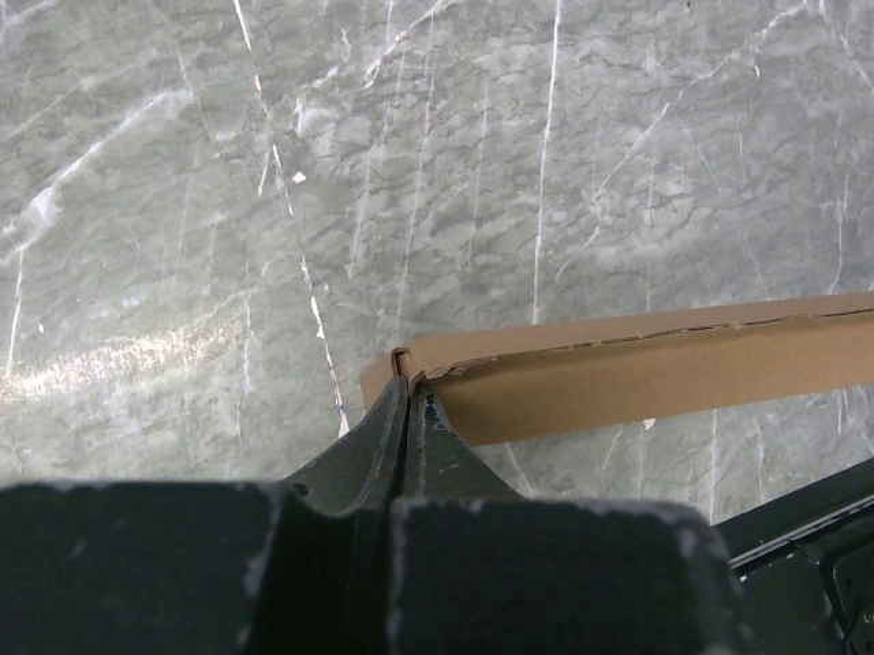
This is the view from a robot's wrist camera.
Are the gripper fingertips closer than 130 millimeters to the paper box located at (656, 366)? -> Yes
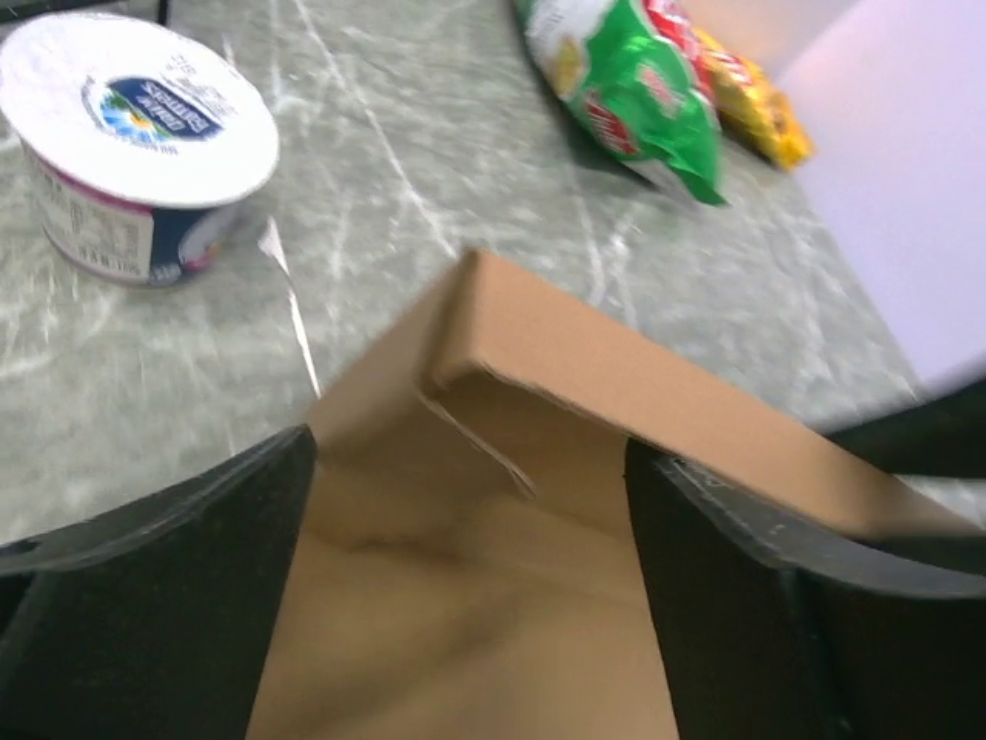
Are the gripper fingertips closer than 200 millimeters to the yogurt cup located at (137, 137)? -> Yes
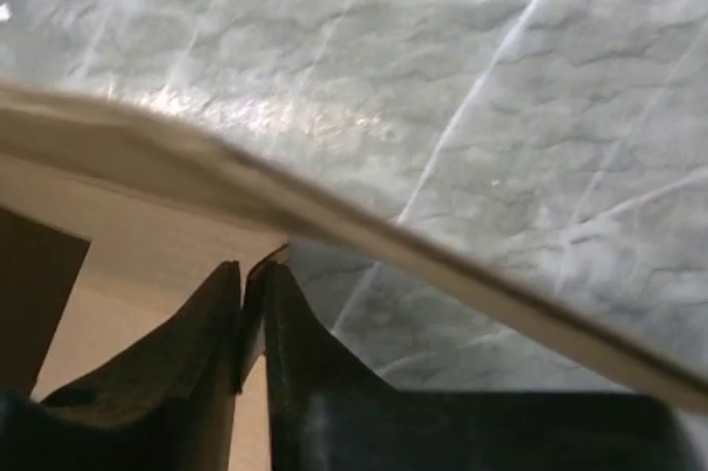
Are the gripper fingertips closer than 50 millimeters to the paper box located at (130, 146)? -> No
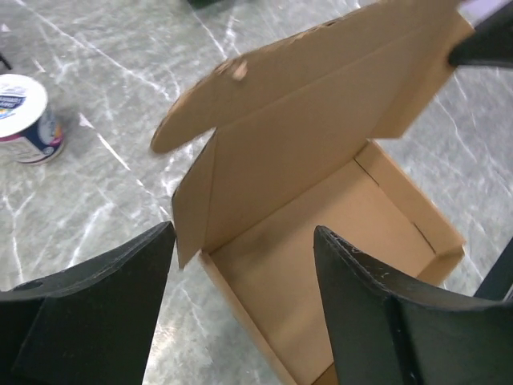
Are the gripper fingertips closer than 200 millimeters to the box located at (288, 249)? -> Yes
